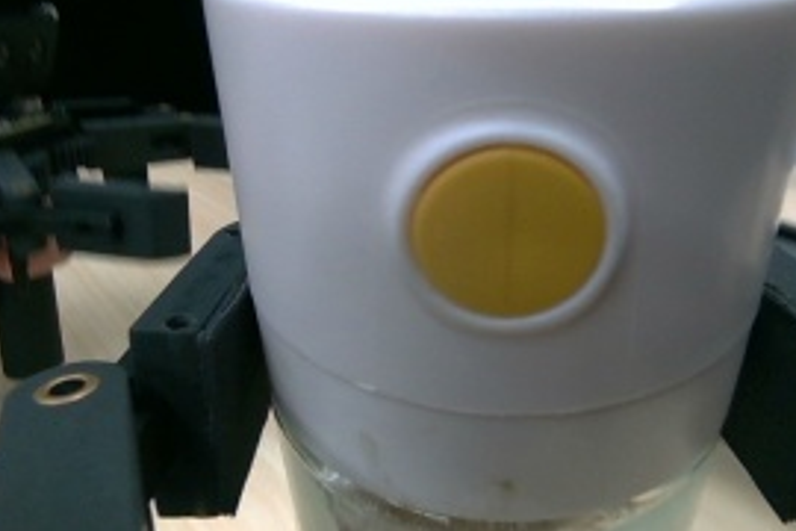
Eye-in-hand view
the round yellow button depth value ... 5.1 centimetres
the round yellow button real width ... 1.6 centimetres
